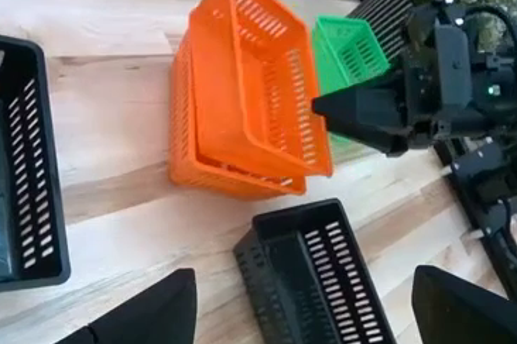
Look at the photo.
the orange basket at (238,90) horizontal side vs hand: left
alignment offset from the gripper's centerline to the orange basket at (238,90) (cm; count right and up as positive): [-2.9, 2.3]
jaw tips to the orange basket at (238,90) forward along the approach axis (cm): 23.7
